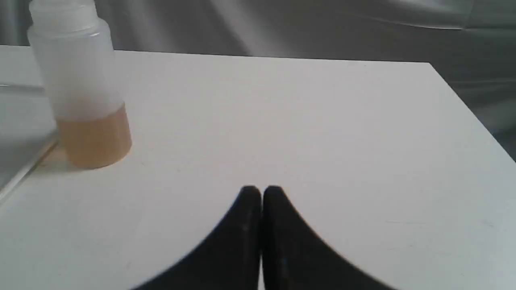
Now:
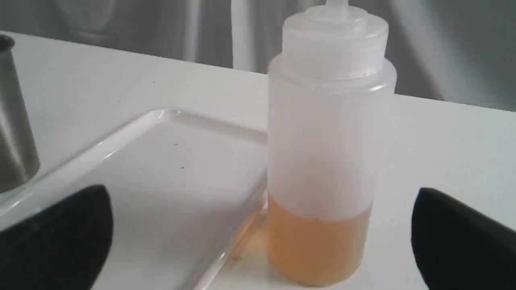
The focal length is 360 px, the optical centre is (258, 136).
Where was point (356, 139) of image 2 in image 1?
[90, 65]
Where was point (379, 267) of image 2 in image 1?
[146, 152]
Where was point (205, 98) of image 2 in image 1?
[17, 71]
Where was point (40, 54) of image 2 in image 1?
out of view
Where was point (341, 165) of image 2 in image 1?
[86, 82]
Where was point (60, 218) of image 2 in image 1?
on the gripper
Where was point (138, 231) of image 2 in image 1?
out of view
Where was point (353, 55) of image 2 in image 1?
[73, 18]
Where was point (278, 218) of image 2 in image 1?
[61, 125]
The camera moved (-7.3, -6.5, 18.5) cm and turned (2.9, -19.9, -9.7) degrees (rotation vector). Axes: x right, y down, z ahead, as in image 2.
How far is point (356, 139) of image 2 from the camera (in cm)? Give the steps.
Match in image 1: (90, 65)
Lens distortion: small
With the camera's turn undone = (90, 65) rotated by (-2.9, 19.9, 9.7) degrees = (237, 74)
Parallax in x = 237 - 356 = -119 px
Pixels from centre = 237 - 258 = -21 px
Depth = (focal length * move right - pixels from centre * move ahead) / parallax = (360 * (-7.3) - (-21) * 18.5) / (-119) = (-2628 - (-388.5)) / (-119) = -2239.5 / (-119) = 18.8 cm
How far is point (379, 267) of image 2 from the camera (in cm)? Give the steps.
Match in image 1: (146, 152)
Lens distortion: small
With the camera's turn undone = (146, 152) rotated by (-2.9, 19.9, 9.7) degrees = (271, 161)
Parallax in x = 271 - 379 = -108 px
Pixels from centre = 271 - 258 = 13 px
Depth = (focal length * move right - pixels from centre * move ahead) / parallax = (360 * (-7.3) - 13 * 18.5) / (-108) = (-2628 - 240.5) / (-108) = -2868.5 / (-108) = 26.6 cm
